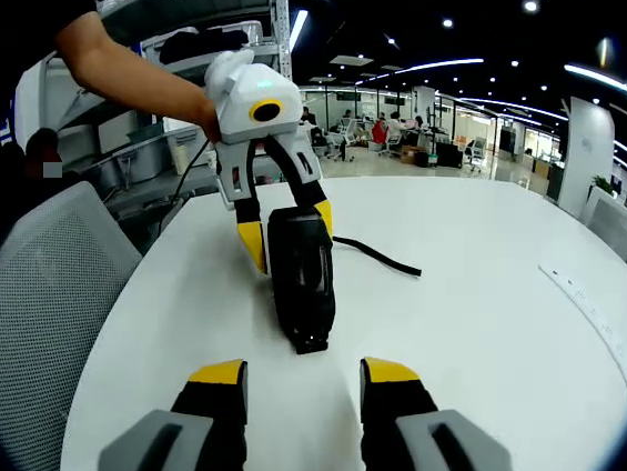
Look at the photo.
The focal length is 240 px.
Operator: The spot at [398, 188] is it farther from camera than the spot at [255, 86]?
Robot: yep
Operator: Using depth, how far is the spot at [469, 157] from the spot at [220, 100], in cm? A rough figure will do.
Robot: 554
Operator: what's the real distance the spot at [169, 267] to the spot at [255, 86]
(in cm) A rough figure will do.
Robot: 24
